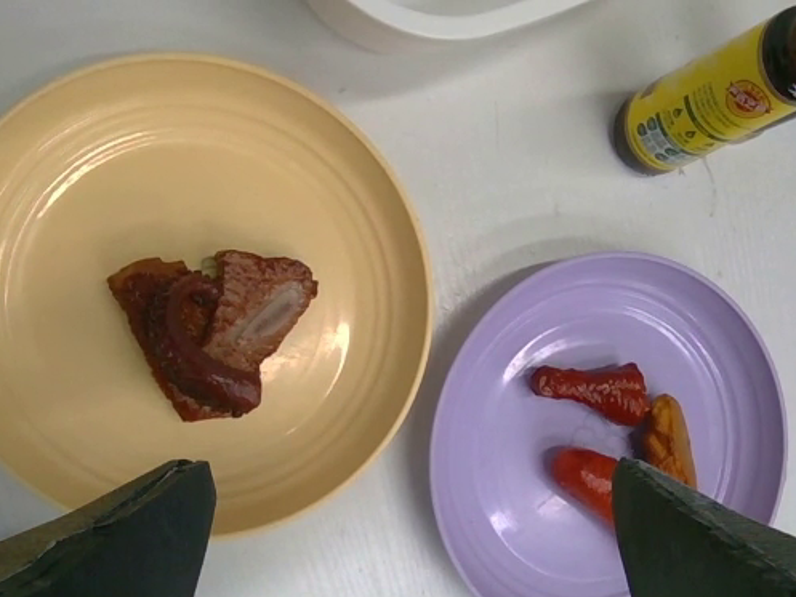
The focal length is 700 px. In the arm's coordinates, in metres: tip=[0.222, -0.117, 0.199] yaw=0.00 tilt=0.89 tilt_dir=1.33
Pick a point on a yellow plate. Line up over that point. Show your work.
Yellow plate: pixel (173, 159)
Spot straight below the gripper: (305, 424)
Gap right in the picture ≈ -0.057 m
Gap up in the picture ≈ 0.116 m
Picture right, in the arm's axes = (cos(yaw), sin(yaw)) = (cos(0.00), sin(0.00)) = (1.000, 0.000)
Picture up, in the arm's axes = (-sin(yaw), cos(yaw)) = (0.000, 1.000)
Move = gap right · picture right + gap up · picture up = -0.057 · (1.000, 0.000) + 0.116 · (0.000, 1.000) = (-0.057, 0.116) m
New position = tip + move = (0.222, -0.117) + (-0.057, 0.116) = (0.165, -0.001) m
Distance to move = √((-0.057)² + 0.116²) = 0.129 m
Lined up already (within 0.02 m)? 0.129 ≥ 0.02, so no
